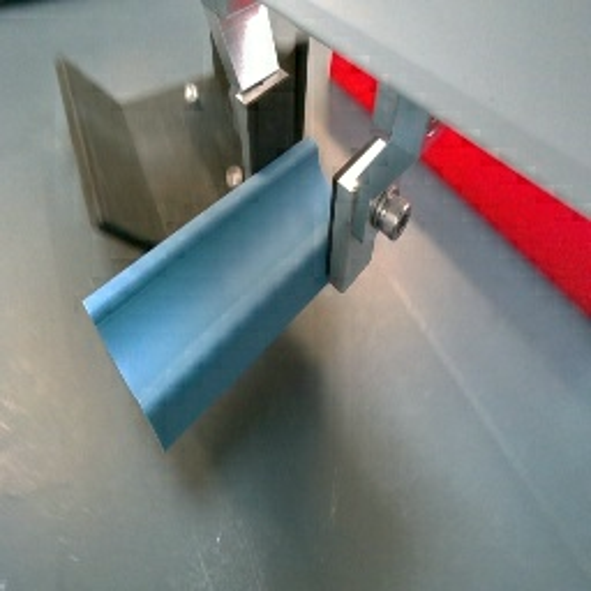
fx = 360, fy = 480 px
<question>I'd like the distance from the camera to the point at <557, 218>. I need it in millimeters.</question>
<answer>roughly 181 millimeters</answer>
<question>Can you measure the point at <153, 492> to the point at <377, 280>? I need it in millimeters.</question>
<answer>roughly 130 millimeters</answer>
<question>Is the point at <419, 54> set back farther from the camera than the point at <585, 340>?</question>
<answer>no</answer>
